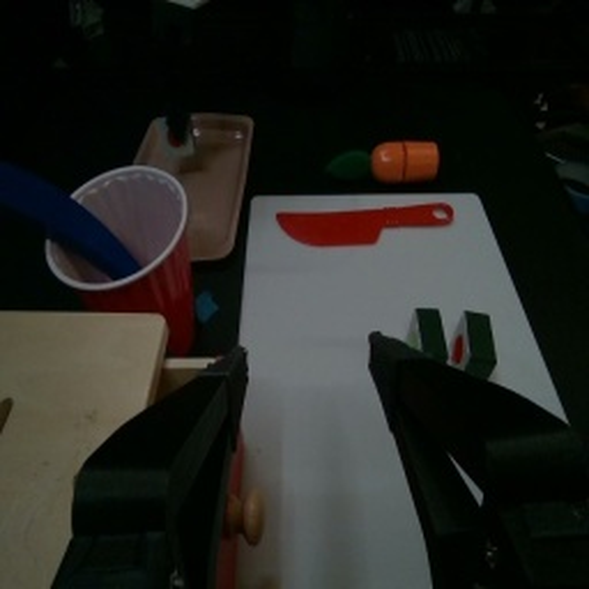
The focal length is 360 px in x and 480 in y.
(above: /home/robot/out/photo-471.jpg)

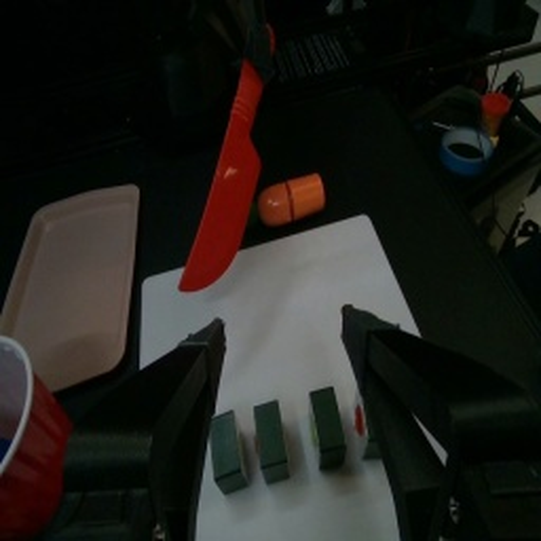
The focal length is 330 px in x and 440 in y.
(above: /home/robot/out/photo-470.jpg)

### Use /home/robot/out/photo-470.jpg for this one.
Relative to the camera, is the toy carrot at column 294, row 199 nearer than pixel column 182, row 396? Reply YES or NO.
NO

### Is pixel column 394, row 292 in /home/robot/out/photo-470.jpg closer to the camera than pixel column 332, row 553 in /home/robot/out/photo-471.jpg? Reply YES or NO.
NO

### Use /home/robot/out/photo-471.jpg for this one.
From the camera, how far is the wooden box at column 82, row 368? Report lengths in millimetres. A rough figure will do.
approx. 185mm

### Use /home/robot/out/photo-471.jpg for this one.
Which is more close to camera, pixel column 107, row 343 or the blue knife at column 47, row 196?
pixel column 107, row 343

